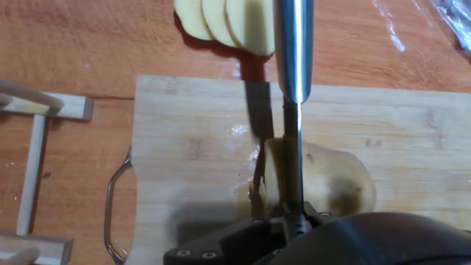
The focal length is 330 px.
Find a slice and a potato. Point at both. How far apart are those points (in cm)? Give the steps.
Slice: at (193, 26), depth ≈ 29.4 cm
Potato: at (213, 18), depth ≈ 28.9 cm
Offset across the image ≈ 1.9 cm
Depth offset = 29.4 − 28.9 = 0.5 cm
Total distance = √(offset across the image² + depth offset²) = √(1.9² + 0.5²) = 2.0 cm
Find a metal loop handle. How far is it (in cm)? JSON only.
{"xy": [108, 243], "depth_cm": 29.4}
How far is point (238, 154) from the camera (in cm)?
29.6
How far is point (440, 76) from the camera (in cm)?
33.8
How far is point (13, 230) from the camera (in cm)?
28.9
